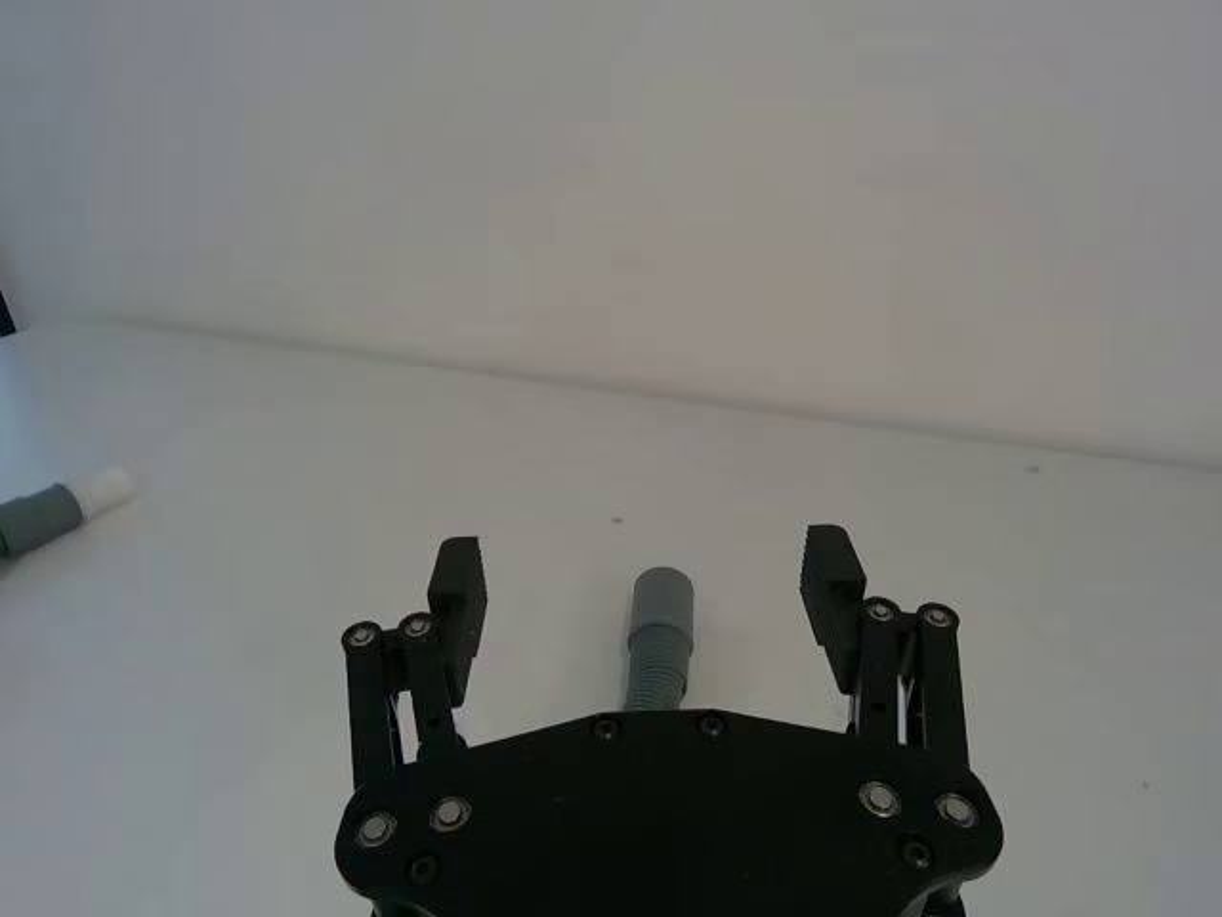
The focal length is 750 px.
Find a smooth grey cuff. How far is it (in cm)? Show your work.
Location: (663, 597)
Opposite edges: (632, 604), (691, 605)
Apparent span = √((691 - 632)² + (605 - 604)²) = 59 px
True span ≈ 2.6 cm
Depth = focal length · true span / apparent span = 750 · 2.6 / 59 = 33.1 cm
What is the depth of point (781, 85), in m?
0.41
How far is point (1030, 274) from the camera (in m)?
0.45
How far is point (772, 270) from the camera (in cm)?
47.5
